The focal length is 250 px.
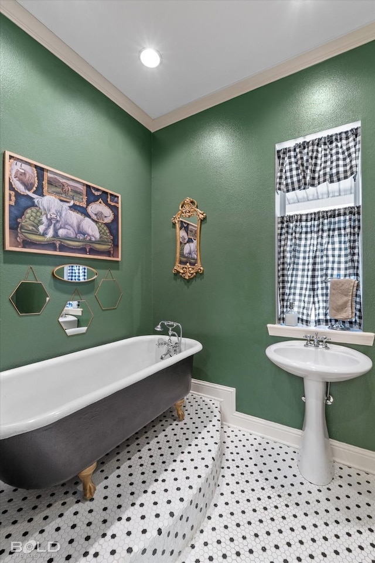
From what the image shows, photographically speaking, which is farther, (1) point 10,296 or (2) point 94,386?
(2) point 94,386

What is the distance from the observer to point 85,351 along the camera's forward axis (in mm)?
2000

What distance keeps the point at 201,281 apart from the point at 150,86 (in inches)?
74.2

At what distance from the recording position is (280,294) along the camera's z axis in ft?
6.91

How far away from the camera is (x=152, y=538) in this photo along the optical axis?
1.10 m

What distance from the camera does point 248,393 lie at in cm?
220

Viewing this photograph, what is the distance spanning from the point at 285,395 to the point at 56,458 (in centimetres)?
168

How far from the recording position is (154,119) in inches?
109

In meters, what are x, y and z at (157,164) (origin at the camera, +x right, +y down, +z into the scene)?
(-0.34, -1.31, 2.78)

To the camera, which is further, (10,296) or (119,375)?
(119,375)

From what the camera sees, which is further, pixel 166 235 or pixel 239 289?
pixel 166 235

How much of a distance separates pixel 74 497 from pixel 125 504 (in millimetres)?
300

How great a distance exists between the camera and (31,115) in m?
1.76

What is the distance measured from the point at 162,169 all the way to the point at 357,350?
8.16ft

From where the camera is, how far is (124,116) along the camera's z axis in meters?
2.48

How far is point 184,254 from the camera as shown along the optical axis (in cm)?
256

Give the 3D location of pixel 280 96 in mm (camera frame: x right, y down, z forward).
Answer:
(788, -1565, 2094)

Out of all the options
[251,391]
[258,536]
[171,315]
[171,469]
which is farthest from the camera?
[171,315]

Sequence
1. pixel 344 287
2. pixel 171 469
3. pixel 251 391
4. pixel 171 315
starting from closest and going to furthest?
1. pixel 171 469
2. pixel 344 287
3. pixel 251 391
4. pixel 171 315

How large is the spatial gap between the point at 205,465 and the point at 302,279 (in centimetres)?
153

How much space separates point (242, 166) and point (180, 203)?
71 cm

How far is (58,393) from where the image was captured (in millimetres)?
1779

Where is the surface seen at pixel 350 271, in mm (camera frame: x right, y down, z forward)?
(1230, -75, 1867)
